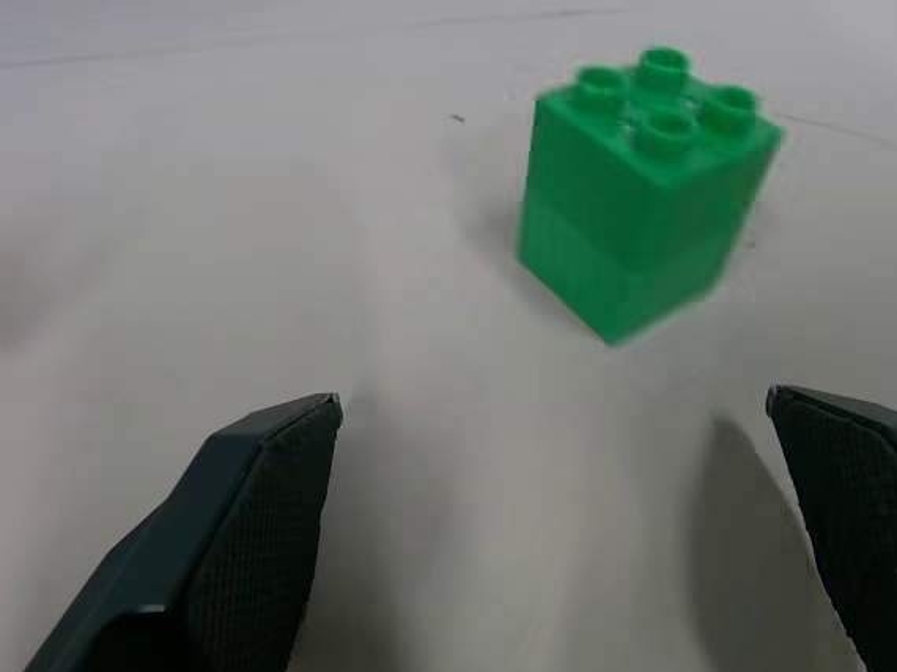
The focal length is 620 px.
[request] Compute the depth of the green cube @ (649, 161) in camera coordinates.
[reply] About 9.7 centimeters from the camera.
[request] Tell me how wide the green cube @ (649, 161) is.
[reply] 4.2 centimeters
